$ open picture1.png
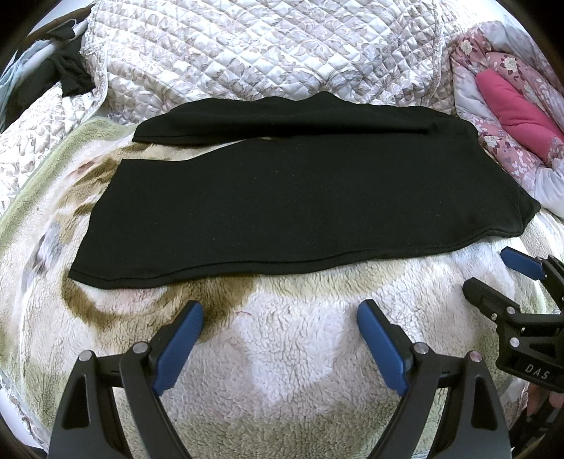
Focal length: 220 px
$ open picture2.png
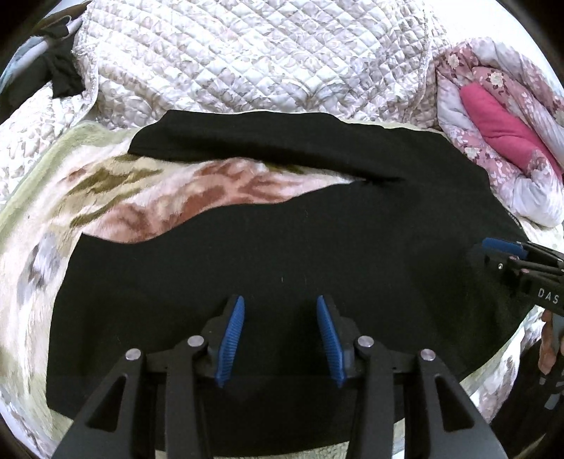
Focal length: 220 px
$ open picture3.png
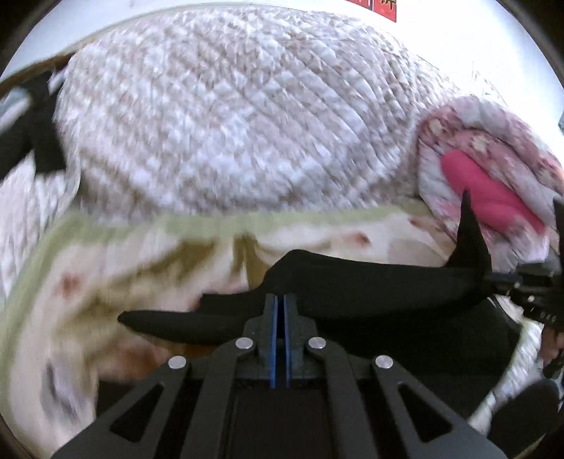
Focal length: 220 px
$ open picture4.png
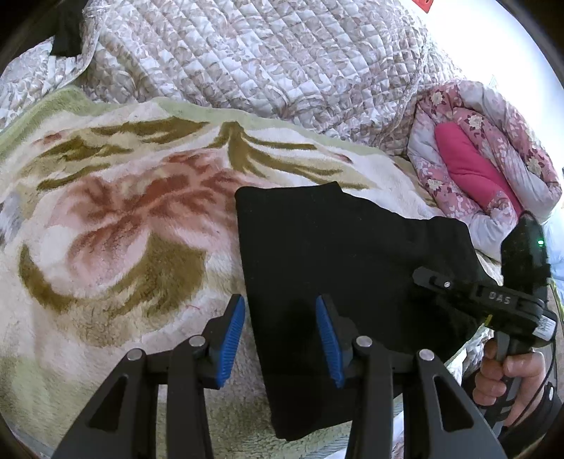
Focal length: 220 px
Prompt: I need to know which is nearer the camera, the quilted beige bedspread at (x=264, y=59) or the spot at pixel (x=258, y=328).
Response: Looking at the quilted beige bedspread at (x=264, y=59) and the spot at pixel (x=258, y=328), the camera sits closer to the spot at pixel (x=258, y=328).

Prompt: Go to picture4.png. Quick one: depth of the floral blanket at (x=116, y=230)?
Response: The distance from the camera to the floral blanket at (x=116, y=230) is 0.146 m.

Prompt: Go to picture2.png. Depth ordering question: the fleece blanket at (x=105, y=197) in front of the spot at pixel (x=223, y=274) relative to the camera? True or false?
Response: False.

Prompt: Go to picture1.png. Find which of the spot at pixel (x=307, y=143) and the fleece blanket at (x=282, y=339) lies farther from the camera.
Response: Comparing the spot at pixel (x=307, y=143) with the fleece blanket at (x=282, y=339), the object at greater depth is the spot at pixel (x=307, y=143).

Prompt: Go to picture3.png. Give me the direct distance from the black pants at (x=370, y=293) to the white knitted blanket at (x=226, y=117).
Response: The straight-line distance between the black pants at (x=370, y=293) and the white knitted blanket at (x=226, y=117) is 0.389 m.

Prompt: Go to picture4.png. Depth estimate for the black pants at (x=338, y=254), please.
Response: The picture puts the black pants at (x=338, y=254) at a depth of 0.173 m.

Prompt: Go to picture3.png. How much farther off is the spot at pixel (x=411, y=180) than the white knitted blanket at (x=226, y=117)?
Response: The difference in camera distance, the spot at pixel (x=411, y=180) minus the white knitted blanket at (x=226, y=117), is 0.162 m.

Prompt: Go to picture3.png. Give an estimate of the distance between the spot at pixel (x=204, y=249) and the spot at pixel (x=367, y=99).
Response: The estimated distance from the spot at pixel (x=367, y=99) to the spot at pixel (x=204, y=249) is 0.439 m.

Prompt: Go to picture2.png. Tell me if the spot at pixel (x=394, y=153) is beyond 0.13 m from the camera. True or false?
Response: True.

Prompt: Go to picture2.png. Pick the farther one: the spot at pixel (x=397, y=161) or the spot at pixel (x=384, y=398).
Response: Comparing the spot at pixel (x=384, y=398) and the spot at pixel (x=397, y=161), the more distant object is the spot at pixel (x=397, y=161).

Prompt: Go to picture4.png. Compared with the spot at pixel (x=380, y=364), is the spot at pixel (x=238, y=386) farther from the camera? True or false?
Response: True.

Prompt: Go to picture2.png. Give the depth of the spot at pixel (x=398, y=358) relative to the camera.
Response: Relative to the camera, the spot at pixel (x=398, y=358) sits at a depth of 0.067 m.

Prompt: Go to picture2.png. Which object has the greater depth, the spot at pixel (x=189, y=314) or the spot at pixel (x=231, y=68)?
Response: Of the spot at pixel (x=189, y=314) and the spot at pixel (x=231, y=68), the one sitting further away is the spot at pixel (x=231, y=68).

